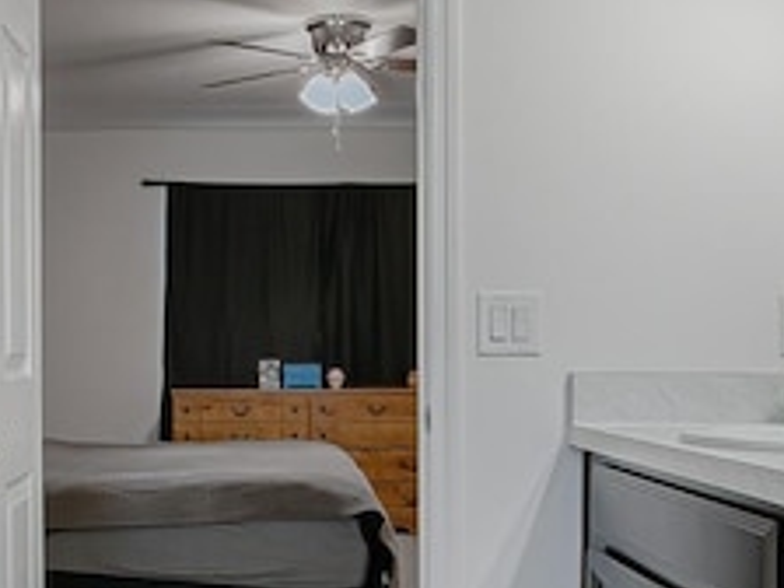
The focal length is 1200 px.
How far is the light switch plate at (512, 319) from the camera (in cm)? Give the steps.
Endpoints: (475, 324), (540, 324)
Actual size: about 12.6 cm
Size in pixels = 540 - 475 = 65 px
Distance from the camera = focal length * actual size / size in pixels = 1200 * 12.6 / 65 = 232.6 cm
